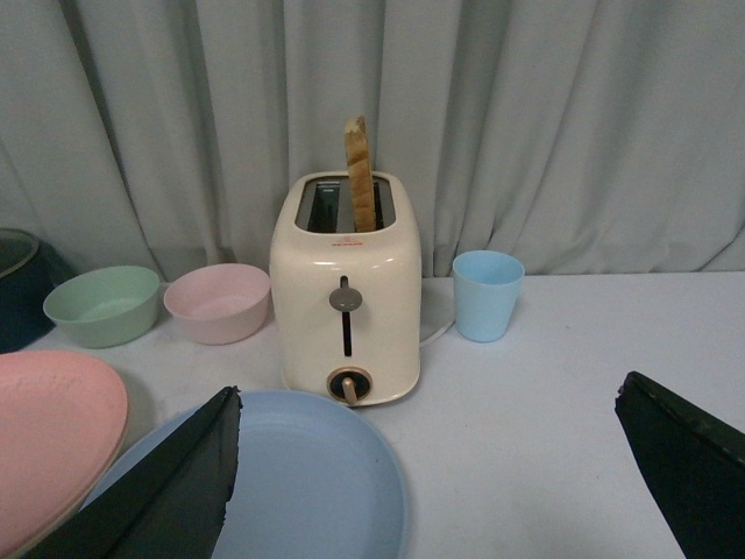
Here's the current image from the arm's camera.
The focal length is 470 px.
> Nudging the light blue cup so it sits further from the image's vertical centre line means moving it which way, left or right?
A) right B) left
A)
> Turning the camera which way, right or left, would succeed in moving the pink bowl at <218, 303> toward the centre of the frame?
A) left B) right
A)
> Suppose the image is cut down the middle and the two halves trade places. Would the light blue cup then sit in the right-hand half?
A) yes B) no
B)
